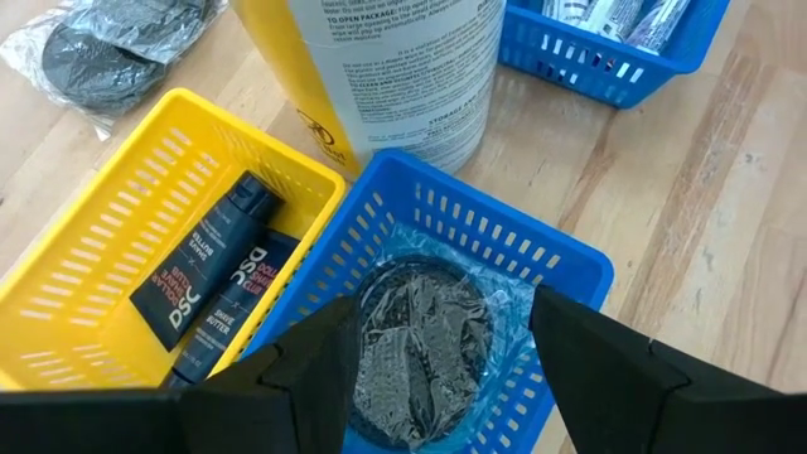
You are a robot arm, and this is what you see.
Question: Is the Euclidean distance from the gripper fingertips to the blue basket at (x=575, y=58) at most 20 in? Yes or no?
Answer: yes

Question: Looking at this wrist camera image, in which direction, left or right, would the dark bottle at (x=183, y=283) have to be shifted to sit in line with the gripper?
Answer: right

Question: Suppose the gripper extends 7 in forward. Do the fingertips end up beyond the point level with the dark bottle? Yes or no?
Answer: yes

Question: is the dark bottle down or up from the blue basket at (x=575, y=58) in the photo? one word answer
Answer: down

